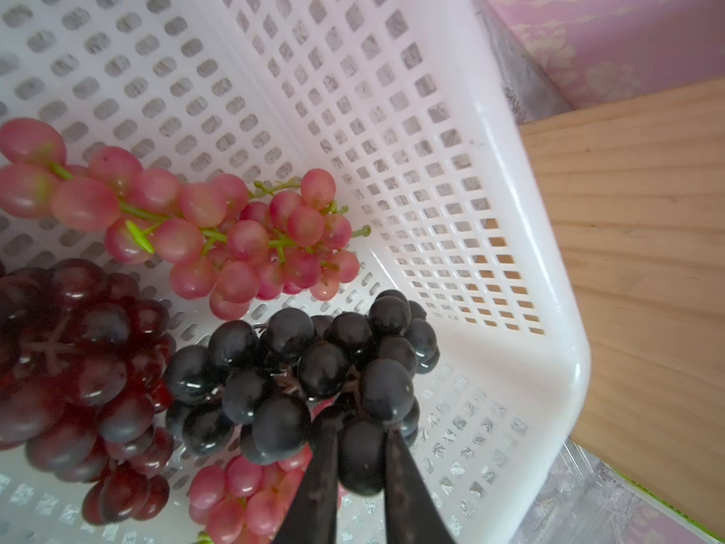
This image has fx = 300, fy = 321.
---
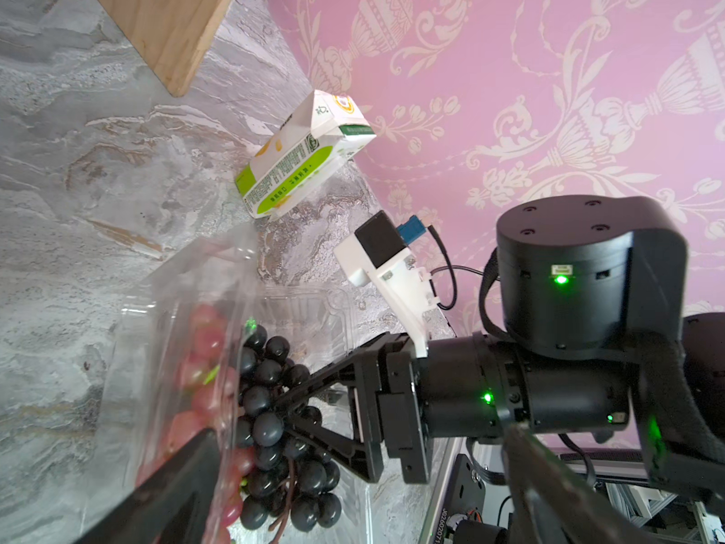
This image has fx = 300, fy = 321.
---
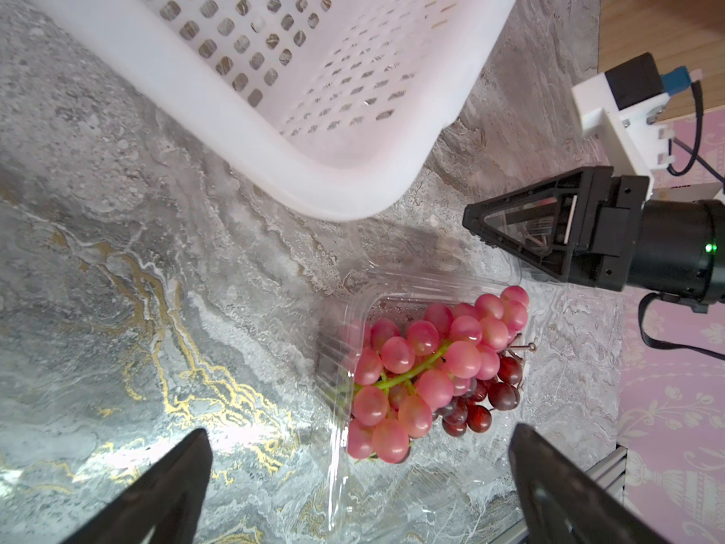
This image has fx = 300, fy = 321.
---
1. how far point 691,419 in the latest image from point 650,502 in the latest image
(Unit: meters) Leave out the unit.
0.177
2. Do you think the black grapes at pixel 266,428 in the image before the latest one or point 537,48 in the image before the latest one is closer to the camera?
black grapes at pixel 266,428 in the image before the latest one
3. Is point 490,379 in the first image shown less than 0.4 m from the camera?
Yes.
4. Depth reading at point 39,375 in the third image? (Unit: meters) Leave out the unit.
0.127
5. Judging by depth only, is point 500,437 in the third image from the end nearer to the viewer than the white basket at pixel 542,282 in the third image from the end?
No.
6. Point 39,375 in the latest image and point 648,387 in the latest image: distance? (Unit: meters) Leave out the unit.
0.881
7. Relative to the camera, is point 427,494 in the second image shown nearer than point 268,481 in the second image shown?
No.
